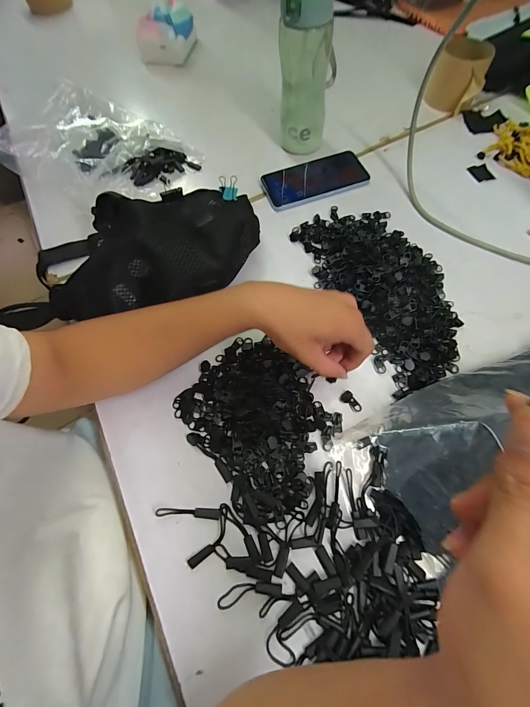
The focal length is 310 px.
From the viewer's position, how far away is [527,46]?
510 millimetres

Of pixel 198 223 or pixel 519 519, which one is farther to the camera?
pixel 198 223

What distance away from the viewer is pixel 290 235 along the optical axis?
0.428 metres

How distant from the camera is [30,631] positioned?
0.272 metres

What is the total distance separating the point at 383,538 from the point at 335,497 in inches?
2.06

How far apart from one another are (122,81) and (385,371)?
881mm

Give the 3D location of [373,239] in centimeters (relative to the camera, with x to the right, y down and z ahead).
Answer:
(15.0, -15.7, 40.4)

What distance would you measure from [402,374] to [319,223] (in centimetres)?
24.2

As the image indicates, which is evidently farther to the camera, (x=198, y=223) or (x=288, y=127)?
(x=288, y=127)

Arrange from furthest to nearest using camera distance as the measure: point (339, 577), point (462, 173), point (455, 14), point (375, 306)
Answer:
point (455, 14), point (462, 173), point (375, 306), point (339, 577)

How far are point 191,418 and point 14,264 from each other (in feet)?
5.586

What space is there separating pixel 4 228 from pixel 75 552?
1.744m

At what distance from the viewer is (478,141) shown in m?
0.476

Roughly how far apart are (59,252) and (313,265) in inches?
14.46

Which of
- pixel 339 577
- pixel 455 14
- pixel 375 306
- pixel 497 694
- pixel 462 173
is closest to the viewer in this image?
pixel 497 694

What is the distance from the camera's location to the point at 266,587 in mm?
293

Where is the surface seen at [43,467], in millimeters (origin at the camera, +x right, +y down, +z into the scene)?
(-230, 116, 345)

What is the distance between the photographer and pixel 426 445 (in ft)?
1.016

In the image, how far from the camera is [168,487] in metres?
0.328

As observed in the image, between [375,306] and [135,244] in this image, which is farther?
[375,306]

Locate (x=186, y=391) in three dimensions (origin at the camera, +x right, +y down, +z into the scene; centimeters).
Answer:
(-8.7, 4.1, 35.9)

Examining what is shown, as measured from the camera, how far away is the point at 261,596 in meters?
0.291

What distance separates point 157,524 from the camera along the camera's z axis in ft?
1.037
